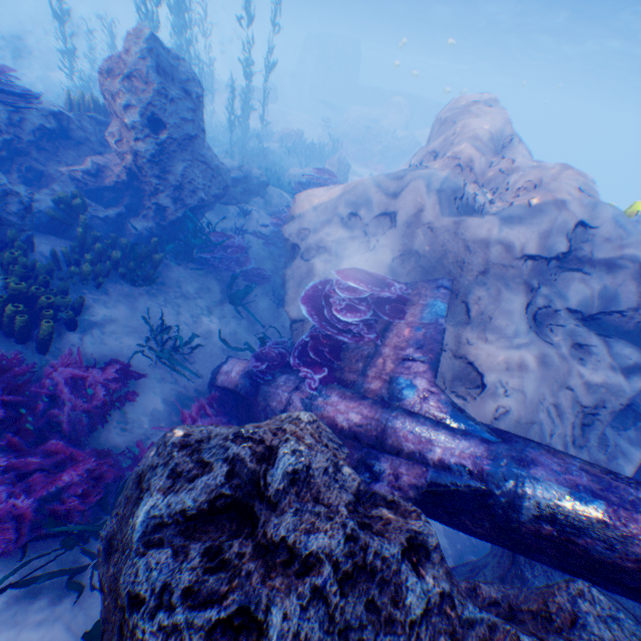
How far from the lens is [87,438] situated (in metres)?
4.50

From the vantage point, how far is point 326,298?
5242 mm

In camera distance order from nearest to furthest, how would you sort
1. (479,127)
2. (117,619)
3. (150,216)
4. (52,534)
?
(117,619)
(52,534)
(150,216)
(479,127)

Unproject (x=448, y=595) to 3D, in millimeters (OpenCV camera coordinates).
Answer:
(696, 1499, 1747)

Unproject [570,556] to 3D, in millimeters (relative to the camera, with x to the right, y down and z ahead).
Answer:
(2004, 1892, 2570)

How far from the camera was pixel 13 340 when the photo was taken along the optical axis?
4.89 metres

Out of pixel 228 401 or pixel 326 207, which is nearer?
pixel 228 401

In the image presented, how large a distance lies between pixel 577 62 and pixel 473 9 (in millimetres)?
15053

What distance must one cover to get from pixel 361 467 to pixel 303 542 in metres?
1.95

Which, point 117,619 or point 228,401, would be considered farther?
point 228,401

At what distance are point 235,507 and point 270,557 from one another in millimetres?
406

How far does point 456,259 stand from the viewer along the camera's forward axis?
590 cm

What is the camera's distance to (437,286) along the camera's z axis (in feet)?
16.2

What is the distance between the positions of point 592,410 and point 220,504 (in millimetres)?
5494

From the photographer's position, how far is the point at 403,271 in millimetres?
6664

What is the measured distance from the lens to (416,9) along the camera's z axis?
98.8 ft

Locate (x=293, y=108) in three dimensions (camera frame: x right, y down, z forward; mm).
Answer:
(-3727, -29742, 45000)

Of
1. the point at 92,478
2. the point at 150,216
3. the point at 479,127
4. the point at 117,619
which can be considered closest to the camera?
the point at 117,619

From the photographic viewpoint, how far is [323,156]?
69.9 ft

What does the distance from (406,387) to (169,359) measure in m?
4.43

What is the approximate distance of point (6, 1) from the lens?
1182 inches

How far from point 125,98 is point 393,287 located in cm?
685

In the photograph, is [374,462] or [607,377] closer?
[374,462]
